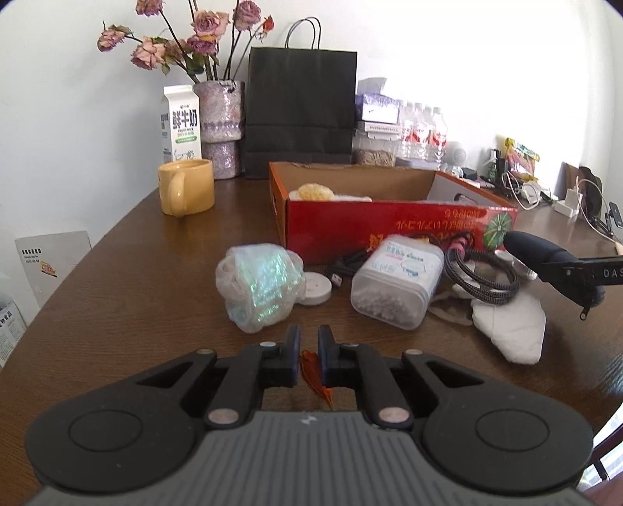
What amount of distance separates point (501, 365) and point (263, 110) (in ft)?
2.128

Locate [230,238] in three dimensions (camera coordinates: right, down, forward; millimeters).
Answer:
(-102, -27, 362)

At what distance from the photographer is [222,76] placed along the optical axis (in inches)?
23.83

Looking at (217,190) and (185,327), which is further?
(217,190)

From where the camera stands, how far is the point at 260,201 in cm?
50.5

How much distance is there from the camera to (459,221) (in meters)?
0.315

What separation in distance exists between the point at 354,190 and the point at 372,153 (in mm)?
224

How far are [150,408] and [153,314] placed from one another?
19.5 centimetres

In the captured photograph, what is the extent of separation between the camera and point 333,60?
56.0 centimetres

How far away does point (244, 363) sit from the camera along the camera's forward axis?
0.083 m

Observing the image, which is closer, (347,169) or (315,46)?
(347,169)

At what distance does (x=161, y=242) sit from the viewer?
1.138 feet

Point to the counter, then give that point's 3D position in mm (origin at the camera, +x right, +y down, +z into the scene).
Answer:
(128, 280), at (-192, 22, 265)

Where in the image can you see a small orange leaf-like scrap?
(311,374)

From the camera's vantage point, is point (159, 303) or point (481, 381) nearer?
point (481, 381)

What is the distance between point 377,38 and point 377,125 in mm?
311

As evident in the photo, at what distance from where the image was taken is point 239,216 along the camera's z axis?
436mm

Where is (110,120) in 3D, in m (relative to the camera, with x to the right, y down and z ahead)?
(-0.568, -0.397, 0.614)

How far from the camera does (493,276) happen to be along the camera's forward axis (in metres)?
0.288
